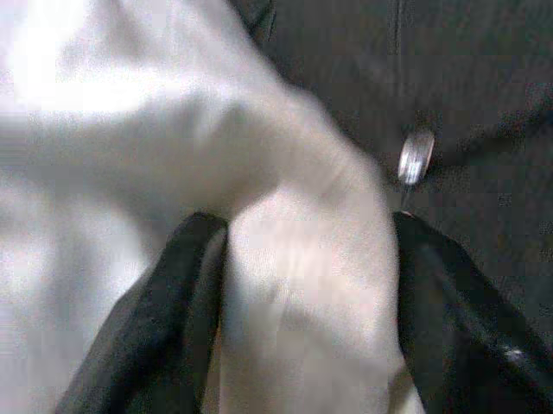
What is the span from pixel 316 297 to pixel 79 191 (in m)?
0.06

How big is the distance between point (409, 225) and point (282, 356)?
0.04 metres

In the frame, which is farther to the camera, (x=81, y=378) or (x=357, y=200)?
(x=357, y=200)

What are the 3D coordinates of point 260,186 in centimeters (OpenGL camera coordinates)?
(-0.4, 0.4, -8.7)

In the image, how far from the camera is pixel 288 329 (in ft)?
0.26

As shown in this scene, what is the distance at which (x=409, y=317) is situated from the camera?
0.245 ft

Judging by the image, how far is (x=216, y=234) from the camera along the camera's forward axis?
8.3 centimetres

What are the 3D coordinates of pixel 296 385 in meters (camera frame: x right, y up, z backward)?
(0.005, -0.042, -0.080)

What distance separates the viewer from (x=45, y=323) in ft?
0.26

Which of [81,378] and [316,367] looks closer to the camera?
[81,378]

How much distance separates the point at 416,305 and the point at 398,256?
11 millimetres

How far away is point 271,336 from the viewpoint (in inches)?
3.13

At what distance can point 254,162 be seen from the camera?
0.277 feet

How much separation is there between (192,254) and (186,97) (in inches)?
1.35

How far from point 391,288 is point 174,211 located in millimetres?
56

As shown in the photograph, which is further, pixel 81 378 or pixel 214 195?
pixel 214 195

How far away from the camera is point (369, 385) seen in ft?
0.25

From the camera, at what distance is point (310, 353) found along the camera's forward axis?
0.08 meters

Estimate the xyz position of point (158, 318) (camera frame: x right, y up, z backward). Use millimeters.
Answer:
(-20, -20, -60)

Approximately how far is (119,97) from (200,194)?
0.094 ft

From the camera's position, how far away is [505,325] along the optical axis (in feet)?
0.19
